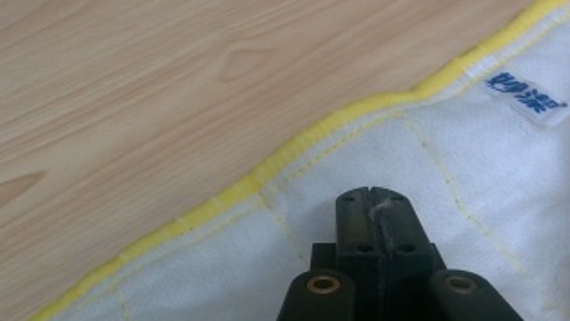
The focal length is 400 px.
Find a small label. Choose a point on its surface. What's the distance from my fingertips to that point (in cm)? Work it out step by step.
Where the fingertips would meet: at (365, 235), depth: about 11.4 cm
Small label: at (523, 95), depth: about 12.9 cm
Ahead = object depth - fingertip depth = 12.9 - 11.4 = 1.5 cm
Right of the fingertips: about 5.3 cm
Down from the fingertips: about -4.5 cm
Straight-line distance = sqrt(ahead^2 + right^2 + down^2) = sqrt(1.5^2 + 5.3^2 + (-4.5)^2) = 7.1 cm
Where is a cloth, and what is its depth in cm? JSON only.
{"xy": [545, 149], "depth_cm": 12.1}
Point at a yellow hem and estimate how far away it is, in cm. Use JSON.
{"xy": [472, 58], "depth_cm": 13.5}
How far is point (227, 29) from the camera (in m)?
0.143
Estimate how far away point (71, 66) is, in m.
0.139
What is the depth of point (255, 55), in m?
0.138
